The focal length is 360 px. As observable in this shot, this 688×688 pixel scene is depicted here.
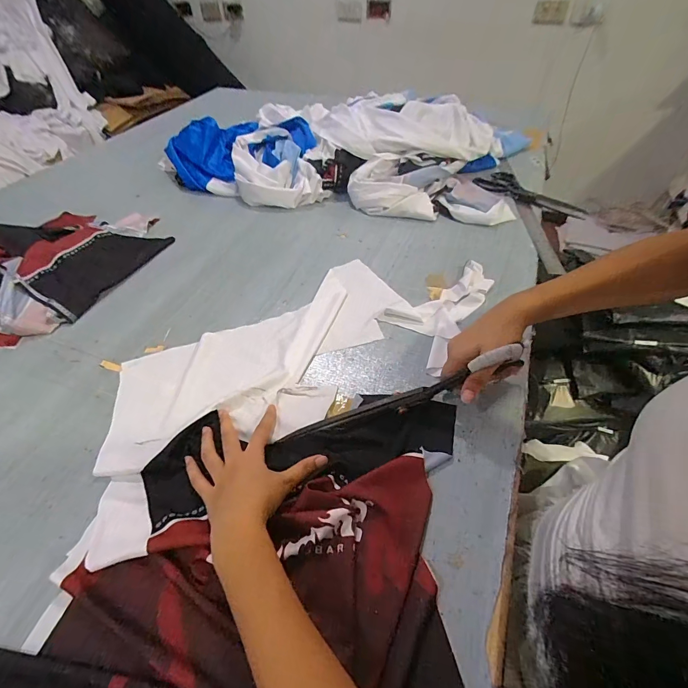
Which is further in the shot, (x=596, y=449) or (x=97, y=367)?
(x=596, y=449)

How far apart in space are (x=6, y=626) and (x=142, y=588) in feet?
0.36

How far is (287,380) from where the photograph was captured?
18.59 inches

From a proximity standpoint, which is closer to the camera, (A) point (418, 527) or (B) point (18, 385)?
(A) point (418, 527)

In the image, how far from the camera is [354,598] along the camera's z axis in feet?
1.02

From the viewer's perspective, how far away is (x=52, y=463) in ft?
1.35

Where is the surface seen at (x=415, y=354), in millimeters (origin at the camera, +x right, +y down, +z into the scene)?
(98, 14, 494)

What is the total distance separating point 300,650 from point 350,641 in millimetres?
71

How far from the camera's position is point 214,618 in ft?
0.98

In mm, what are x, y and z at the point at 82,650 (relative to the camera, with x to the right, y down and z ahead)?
(-212, 248, 292)

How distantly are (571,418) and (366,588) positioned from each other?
0.90 metres

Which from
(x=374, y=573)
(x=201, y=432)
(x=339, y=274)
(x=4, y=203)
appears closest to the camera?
(x=374, y=573)

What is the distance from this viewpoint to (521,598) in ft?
1.21

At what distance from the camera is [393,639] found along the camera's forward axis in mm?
291

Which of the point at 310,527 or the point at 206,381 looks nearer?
the point at 310,527

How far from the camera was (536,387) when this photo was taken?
1008 mm

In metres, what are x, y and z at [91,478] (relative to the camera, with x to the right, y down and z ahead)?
(-0.275, 0.146, 0.393)

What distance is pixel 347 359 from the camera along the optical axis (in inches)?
19.43

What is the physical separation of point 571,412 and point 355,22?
2.15 meters

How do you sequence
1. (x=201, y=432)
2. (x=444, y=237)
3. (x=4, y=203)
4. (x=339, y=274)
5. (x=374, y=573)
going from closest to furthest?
(x=374, y=573), (x=201, y=432), (x=339, y=274), (x=444, y=237), (x=4, y=203)

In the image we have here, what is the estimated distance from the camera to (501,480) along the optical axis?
1.228ft

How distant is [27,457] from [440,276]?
0.61 meters

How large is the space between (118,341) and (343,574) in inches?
17.43
